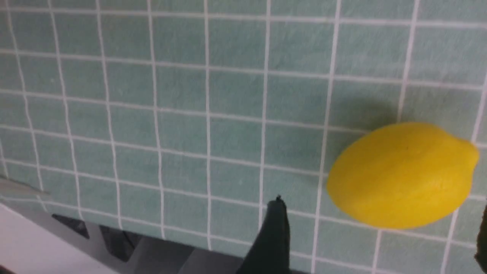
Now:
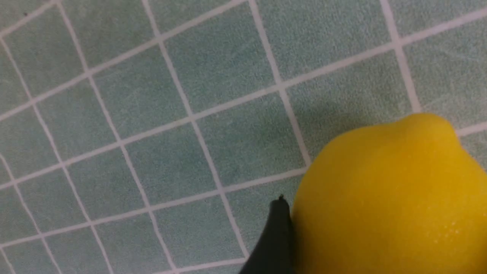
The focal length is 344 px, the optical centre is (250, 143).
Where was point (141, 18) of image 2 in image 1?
out of view
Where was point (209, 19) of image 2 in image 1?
out of view
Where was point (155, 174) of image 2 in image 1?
[223, 40]
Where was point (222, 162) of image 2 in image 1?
[276, 48]
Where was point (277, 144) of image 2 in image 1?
[320, 49]
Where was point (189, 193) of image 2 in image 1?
[243, 62]
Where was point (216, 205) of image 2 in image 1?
[259, 76]
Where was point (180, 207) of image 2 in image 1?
[232, 69]
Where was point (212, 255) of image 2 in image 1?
[240, 109]
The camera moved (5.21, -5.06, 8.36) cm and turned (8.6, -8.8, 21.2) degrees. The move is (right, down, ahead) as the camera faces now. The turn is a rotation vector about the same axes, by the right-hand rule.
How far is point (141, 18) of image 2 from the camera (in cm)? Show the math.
Same point in image 1: out of view, so can't triangulate
Depth by eye ≈ 16.5 cm
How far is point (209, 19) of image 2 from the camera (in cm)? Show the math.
Same point in image 1: out of view, so can't triangulate
Depth by eye ≈ 15.4 cm
